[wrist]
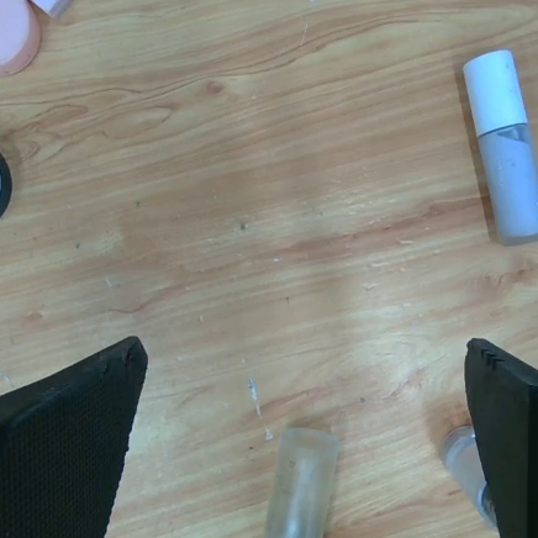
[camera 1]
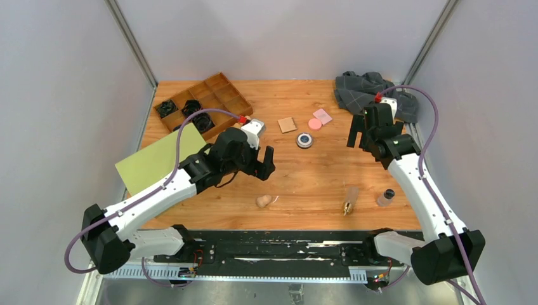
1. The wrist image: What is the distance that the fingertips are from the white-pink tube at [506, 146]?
227 mm
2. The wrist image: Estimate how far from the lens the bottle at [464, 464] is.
324 mm
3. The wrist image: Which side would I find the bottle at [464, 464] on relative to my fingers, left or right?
right
